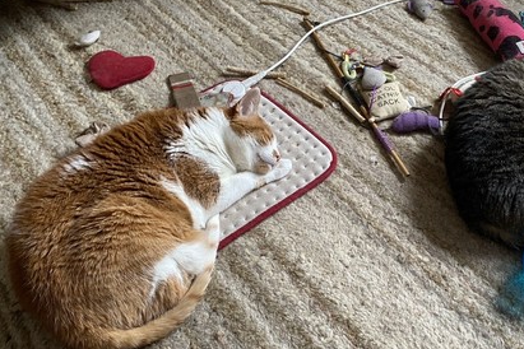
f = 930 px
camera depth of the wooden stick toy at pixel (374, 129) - 4.4 ft.
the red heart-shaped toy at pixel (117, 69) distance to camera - 4.6 ft.
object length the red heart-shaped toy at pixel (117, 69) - 0.3 ft.
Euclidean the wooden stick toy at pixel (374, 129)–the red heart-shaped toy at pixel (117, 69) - 1.3 ft.
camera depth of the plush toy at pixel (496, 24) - 4.8 ft.
